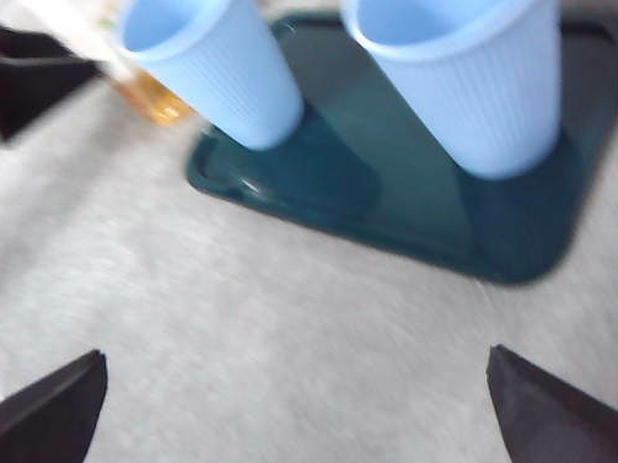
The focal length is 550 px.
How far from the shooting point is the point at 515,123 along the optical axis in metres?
0.254

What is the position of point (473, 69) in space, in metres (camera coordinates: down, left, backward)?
(-0.064, -0.064, -0.219)

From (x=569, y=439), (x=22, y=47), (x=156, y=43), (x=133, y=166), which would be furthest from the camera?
(x=133, y=166)

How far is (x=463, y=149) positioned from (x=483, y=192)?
3.0 cm

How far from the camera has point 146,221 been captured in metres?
0.414

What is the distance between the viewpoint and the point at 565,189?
0.273 metres

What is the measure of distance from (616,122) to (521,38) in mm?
101

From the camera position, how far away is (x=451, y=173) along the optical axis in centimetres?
30.8

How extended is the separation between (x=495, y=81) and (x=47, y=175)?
42.5 cm

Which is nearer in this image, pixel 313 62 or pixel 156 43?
pixel 156 43

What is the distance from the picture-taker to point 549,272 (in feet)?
0.856

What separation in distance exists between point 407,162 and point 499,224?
0.069 metres

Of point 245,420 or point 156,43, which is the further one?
point 156,43

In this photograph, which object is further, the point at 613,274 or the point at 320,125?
the point at 320,125

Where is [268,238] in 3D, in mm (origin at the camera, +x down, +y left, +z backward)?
(5, 26, -352)

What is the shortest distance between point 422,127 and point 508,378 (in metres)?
0.241

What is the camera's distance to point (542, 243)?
0.266 meters

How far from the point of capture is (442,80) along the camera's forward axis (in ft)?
0.740

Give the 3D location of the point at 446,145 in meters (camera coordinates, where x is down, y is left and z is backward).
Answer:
(-0.044, -0.070, -0.284)

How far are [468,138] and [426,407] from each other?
0.128m

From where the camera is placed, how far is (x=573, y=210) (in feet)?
0.872

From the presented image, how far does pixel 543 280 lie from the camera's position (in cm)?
26.3

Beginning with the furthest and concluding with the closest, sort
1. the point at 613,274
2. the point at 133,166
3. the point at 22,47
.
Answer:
the point at 133,166
the point at 22,47
the point at 613,274
